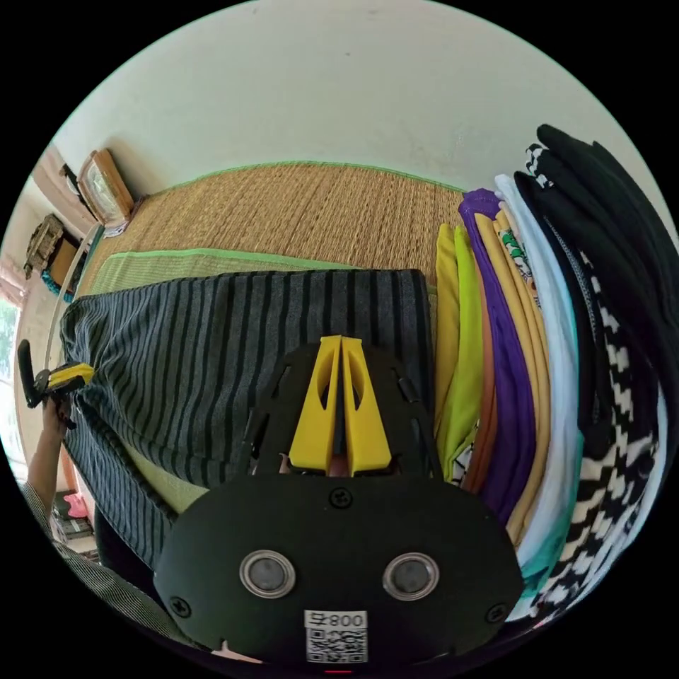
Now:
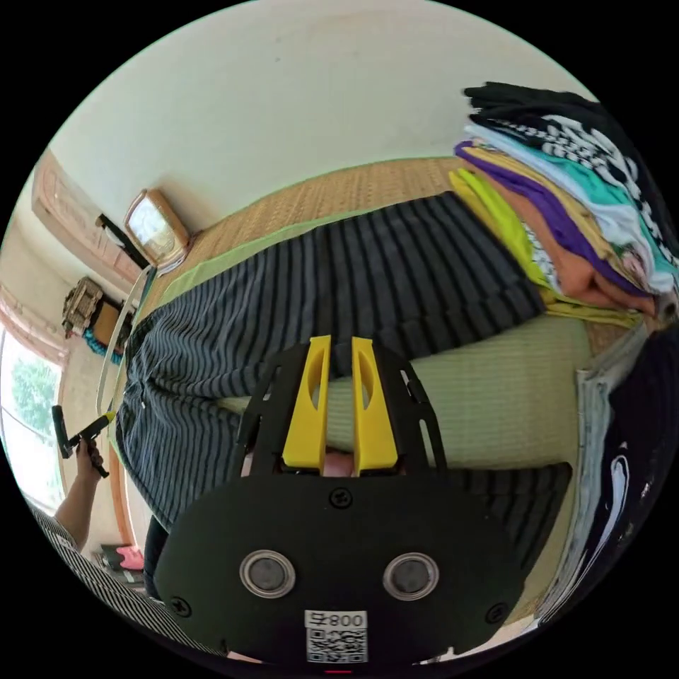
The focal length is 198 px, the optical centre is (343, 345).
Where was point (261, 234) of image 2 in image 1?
[181, 242]
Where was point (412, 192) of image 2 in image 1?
[372, 240]
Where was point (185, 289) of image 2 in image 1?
[112, 283]
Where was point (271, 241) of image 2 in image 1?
[182, 264]
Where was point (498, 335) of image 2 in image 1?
hidden
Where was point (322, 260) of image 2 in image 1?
[213, 336]
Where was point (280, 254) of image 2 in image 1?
[180, 300]
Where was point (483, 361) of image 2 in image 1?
hidden
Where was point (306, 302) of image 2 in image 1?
[190, 392]
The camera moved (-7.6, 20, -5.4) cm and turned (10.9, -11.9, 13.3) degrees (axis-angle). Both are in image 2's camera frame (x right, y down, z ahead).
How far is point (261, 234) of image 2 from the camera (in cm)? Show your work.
Same point in image 1: (181, 242)
Lens distortion: too large to triangulate
Depth ~ 41.2 cm
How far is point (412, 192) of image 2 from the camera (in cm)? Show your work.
Same point in image 1: (372, 240)
Lens distortion: too large to triangulate
Depth ~ 31.1 cm
